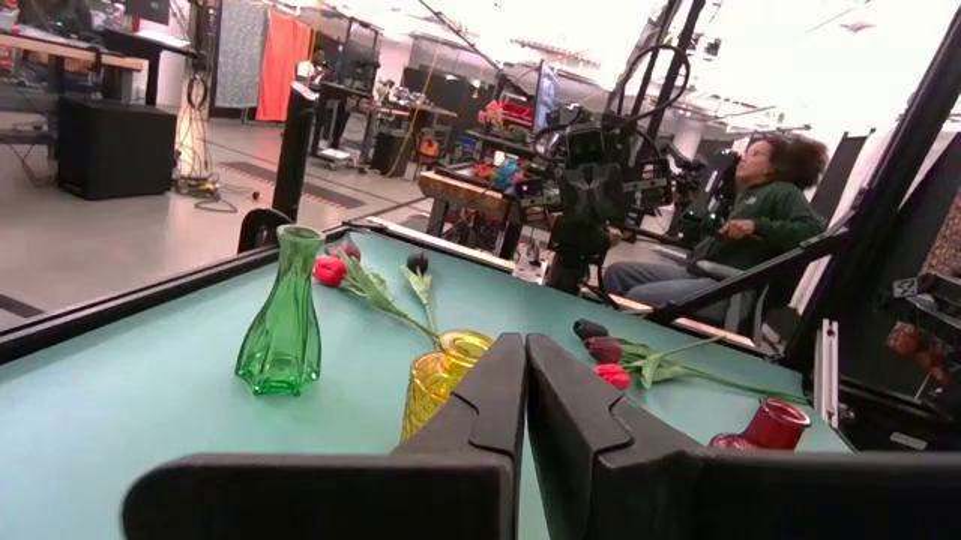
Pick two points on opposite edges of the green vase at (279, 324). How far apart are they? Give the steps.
Actual size ≈ 13.2 cm
Opposite edges: (277, 393), (283, 225)
Size in pixels = sqrt((283 - 277)^2 + (393 - 225)^2) = 168 px
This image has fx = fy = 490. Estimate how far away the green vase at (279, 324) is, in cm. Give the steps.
Depth = focal length * actual size / size in pixels = 490 * 13.2 / 168 = 38.5 cm
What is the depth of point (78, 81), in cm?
307.8
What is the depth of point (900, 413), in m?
0.702
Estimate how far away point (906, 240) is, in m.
0.656
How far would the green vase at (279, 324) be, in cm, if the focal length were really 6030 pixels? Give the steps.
Depth = focal length * actual size / size in pixels = 6030 * 13.2 / 168 = 473.8 cm
